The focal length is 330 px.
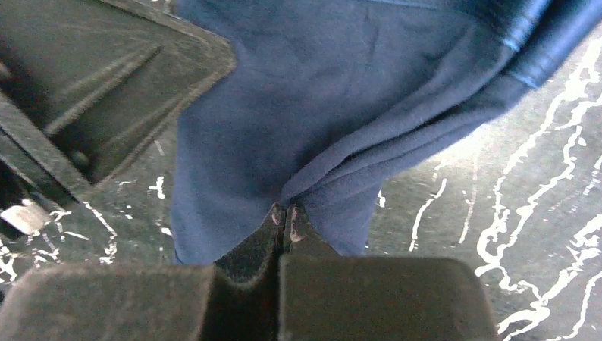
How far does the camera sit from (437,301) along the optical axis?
0.03 m

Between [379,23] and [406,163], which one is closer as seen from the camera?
[379,23]

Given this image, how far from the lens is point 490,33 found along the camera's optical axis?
13.5 centimetres

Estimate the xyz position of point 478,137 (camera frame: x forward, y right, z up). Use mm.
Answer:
(165, 90, 17)

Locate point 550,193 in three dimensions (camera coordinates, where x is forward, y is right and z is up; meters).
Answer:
(0.177, 0.137, -0.013)

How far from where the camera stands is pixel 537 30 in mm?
130

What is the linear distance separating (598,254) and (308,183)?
183mm

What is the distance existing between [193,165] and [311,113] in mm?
73

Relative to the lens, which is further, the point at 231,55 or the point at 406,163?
the point at 406,163

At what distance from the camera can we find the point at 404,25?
0.460ft

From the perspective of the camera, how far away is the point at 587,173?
169 millimetres

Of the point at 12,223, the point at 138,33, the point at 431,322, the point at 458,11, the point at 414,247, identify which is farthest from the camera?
the point at 414,247

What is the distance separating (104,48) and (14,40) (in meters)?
0.02

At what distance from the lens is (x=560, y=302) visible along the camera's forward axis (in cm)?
21.5

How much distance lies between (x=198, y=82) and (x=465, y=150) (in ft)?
0.44

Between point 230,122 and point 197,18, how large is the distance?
49mm

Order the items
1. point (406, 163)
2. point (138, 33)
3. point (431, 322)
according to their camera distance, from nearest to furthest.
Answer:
point (431, 322) → point (138, 33) → point (406, 163)

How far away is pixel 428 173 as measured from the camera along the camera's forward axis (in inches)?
7.01

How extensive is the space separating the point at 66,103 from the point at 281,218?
7.6 cm

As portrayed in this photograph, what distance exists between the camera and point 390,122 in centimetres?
15.3

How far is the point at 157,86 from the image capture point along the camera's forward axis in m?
0.12

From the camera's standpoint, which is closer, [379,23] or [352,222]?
[379,23]

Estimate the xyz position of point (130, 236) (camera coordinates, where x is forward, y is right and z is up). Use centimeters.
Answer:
(22.5, -11.7, -4.5)
